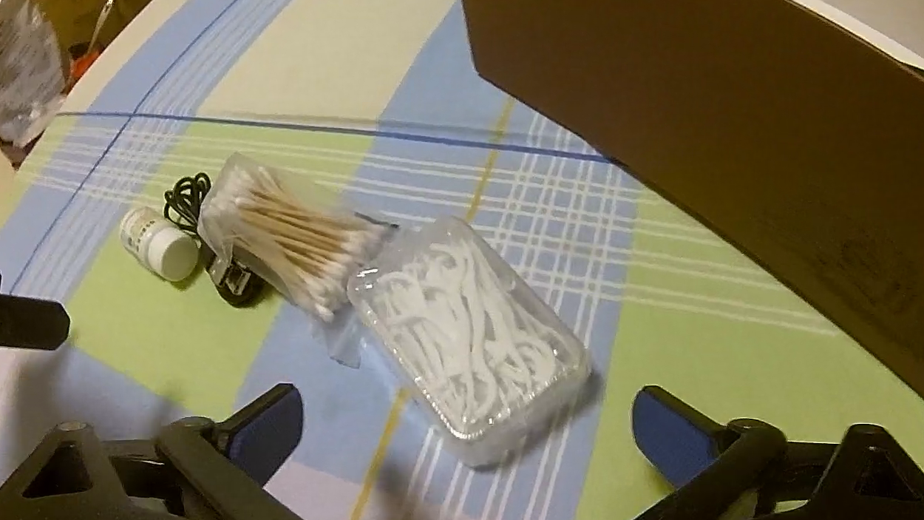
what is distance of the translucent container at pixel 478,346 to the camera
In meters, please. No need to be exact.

0.19 m

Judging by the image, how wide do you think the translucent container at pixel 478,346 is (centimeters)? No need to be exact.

5 cm

